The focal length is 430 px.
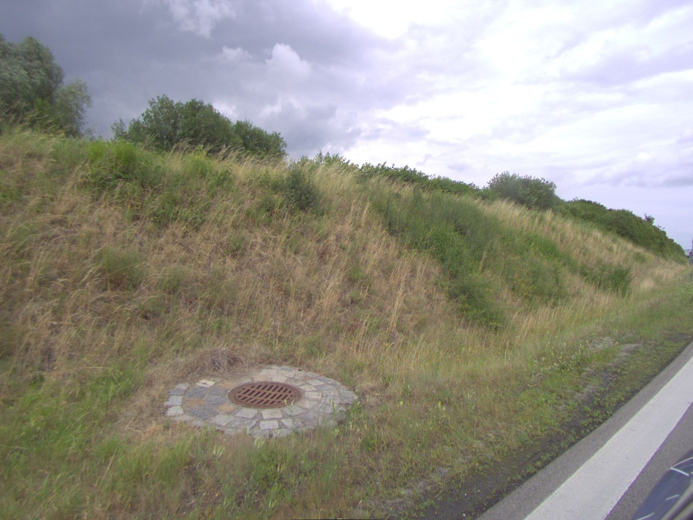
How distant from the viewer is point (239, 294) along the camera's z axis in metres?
6.93

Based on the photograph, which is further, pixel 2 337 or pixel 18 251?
pixel 18 251

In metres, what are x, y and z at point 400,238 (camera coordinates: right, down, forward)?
(1.50, -0.56, 12.00)

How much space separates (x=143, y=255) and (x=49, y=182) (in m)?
2.55

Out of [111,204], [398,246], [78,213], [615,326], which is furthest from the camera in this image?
[398,246]

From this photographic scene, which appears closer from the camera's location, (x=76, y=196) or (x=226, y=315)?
(x=226, y=315)

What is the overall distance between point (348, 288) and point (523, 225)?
54.0 ft

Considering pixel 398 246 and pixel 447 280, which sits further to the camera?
pixel 398 246

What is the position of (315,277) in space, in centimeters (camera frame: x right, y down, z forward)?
(-61, 32, 842)

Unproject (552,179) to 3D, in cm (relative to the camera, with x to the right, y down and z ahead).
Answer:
(2579, -978, 5438)

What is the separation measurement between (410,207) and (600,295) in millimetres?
8422

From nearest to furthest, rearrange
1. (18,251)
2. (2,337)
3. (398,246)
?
(2,337), (18,251), (398,246)

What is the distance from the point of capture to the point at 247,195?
393 inches

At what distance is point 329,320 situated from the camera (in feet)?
24.9

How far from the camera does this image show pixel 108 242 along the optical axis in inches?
262

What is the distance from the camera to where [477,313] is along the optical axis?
33.2 feet

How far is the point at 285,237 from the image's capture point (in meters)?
9.30

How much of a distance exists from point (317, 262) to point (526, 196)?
154ft

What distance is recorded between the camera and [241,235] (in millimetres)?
8390

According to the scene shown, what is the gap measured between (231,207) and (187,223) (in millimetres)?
1476

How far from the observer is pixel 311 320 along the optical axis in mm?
7292

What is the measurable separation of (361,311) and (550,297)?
7.87m

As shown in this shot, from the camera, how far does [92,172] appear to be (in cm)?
779
